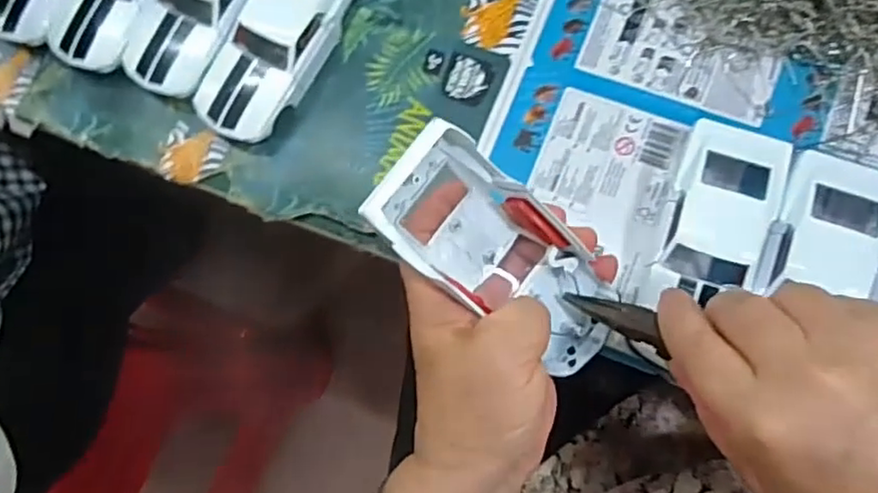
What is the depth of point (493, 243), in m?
0.267
